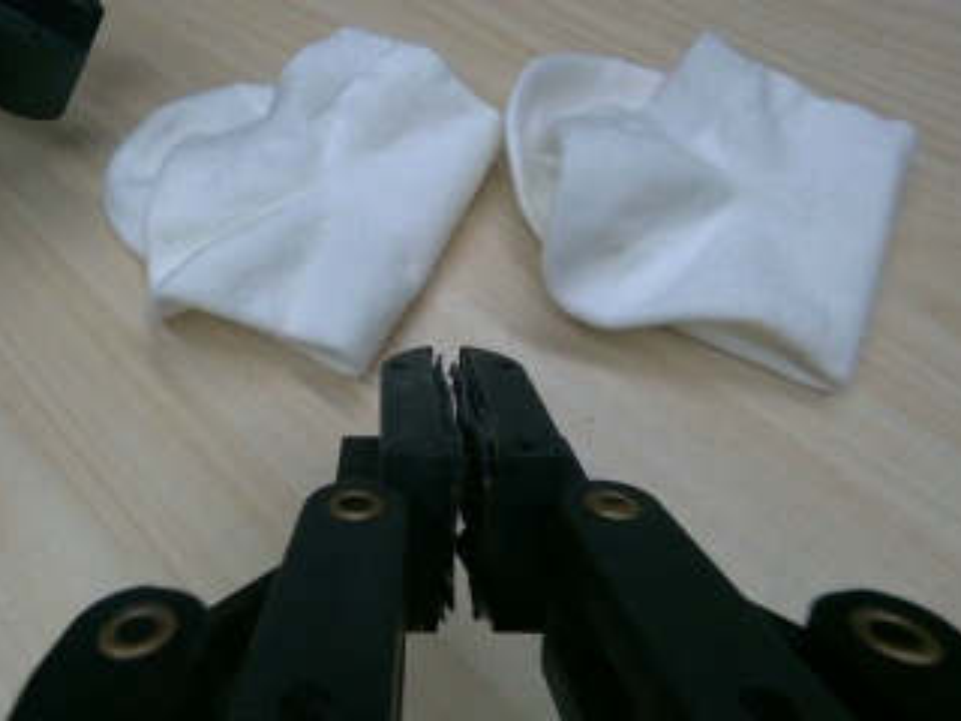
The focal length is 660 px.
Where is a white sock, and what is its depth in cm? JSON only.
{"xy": [707, 181], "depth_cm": 15.3}
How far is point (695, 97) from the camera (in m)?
0.17
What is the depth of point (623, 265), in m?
0.15
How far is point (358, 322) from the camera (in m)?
0.15
